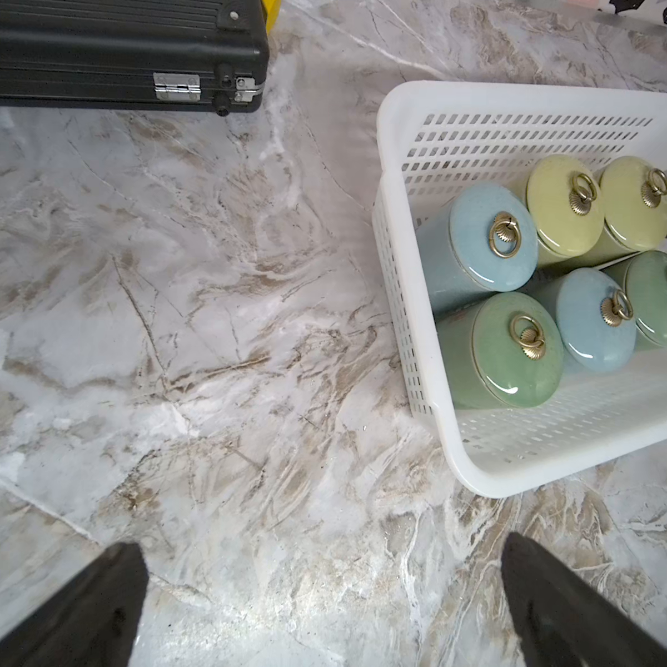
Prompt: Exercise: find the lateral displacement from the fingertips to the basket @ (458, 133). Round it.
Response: Right 10 centimeters

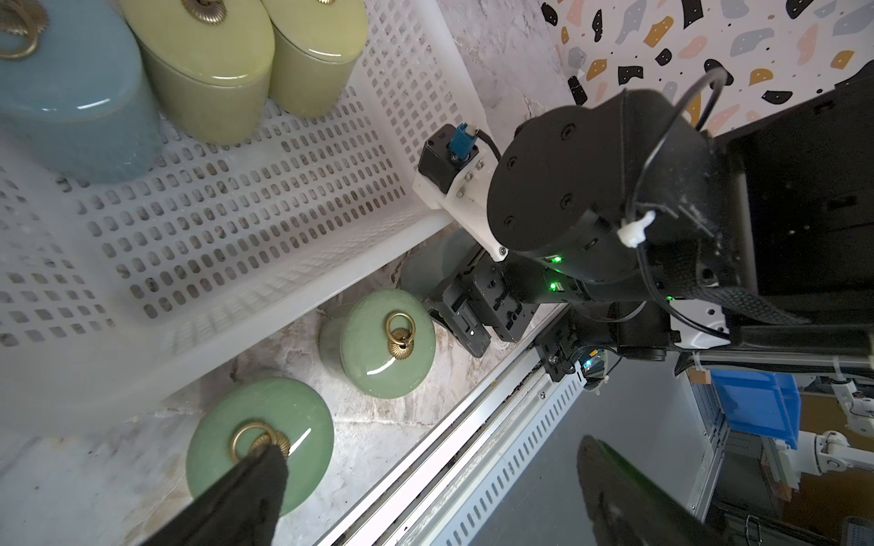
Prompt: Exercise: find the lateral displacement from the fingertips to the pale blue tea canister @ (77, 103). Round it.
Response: Left 17 centimeters

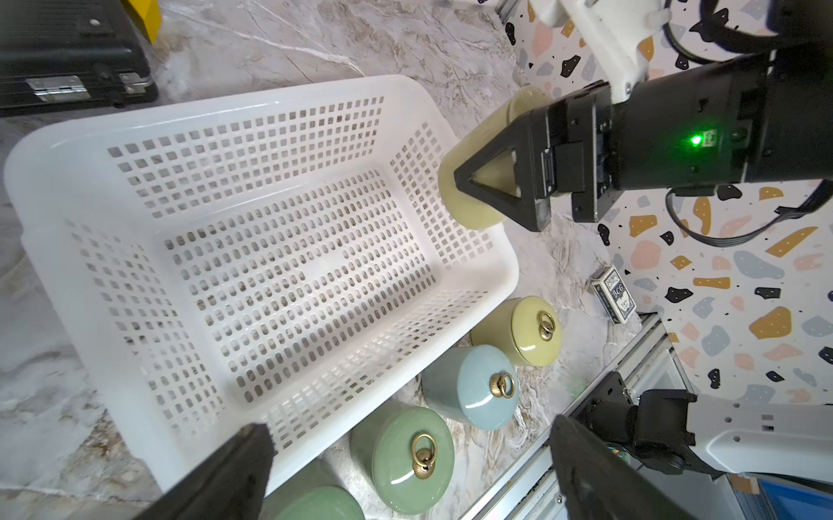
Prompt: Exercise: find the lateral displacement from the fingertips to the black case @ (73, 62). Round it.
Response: Left 28 centimeters

